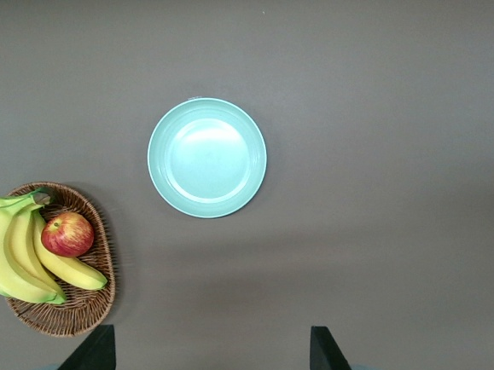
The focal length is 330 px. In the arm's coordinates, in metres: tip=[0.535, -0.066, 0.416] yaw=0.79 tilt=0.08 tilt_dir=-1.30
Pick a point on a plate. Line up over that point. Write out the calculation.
Plate: pixel (206, 157)
Going straight down, the gripper lands at: (238, 207)
Error right in the picture ≈ -0.053 m
Error up in the picture ≈ 0.086 m
Picture right, in the arm's axes = (cos(yaw), sin(yaw)) = (cos(0.79), sin(0.79)) = (0.704, 0.710)
Picture up, in the arm's axes = (-sin(yaw), cos(yaw)) = (-0.710, 0.704)
Move = error right * picture right + error up * picture up = -0.053 * (0.704, 0.710) + 0.086 * (-0.710, 0.704) = (-0.098, 0.023) m
Goal = tip + move = (0.535, -0.066) + (-0.098, 0.023) = (0.437, -0.043) m
Distance to move = sqrt((-0.098)^2 + 0.023^2) = 0.101 m
Lined up to begin with (within 0.02 m)? 0.101 >= 0.02, so no
